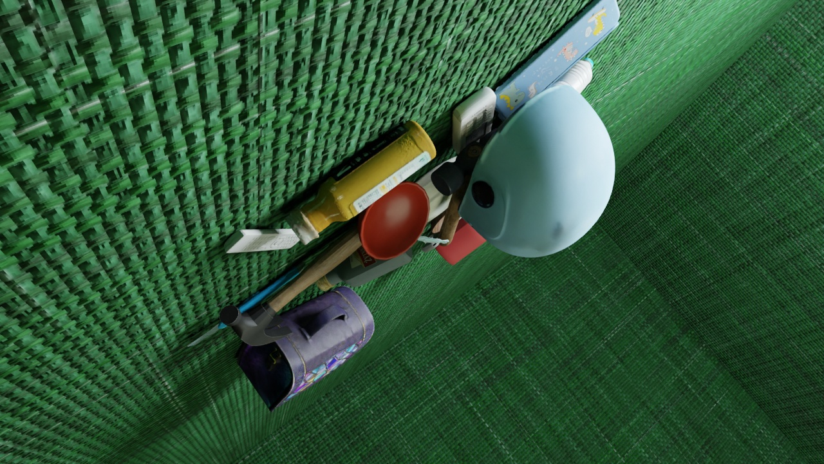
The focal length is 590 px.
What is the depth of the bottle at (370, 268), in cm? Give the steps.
Opposite edges: (322, 290), (410, 249)
Actual size ≈ 15.4 cm
Apparent size = sqrt((410 - 322)^2 + (290 - 249)^2) = 97 px
Distance from the camera = focal length * actual size / apparent size = 590 * 15.4 / 97 = 93.7 cm
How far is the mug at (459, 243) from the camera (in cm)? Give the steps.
Opposite edges: (474, 229), (445, 260)
Actual size ≈ 9.4 cm
Apparent size = sqrt((474 - 445)^2 + (260 - 229)^2) = 42 px
Distance from the camera = focal length * actual size / apparent size = 590 * 9.4 / 42 = 132.0 cm
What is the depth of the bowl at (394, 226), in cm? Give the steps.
Opposite edges: (362, 247), (428, 197)
Actual size ≈ 11.8 cm
Apparent size = sqrt((428 - 362)^2 + (247 - 197)^2) = 83 px
Distance from the camera = focal length * actual size / apparent size = 590 * 11.8 / 83 = 83.9 cm
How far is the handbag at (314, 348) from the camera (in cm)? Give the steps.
Opposite edges: (251, 384), (365, 303)
Actual size ≈ 25.4 cm
Apparent size = sqrt((365 - 251)^2 + (384 - 303)^2) = 140 px
Distance from the camera = focal length * actual size / apparent size = 590 * 25.4 / 140 = 107.0 cm
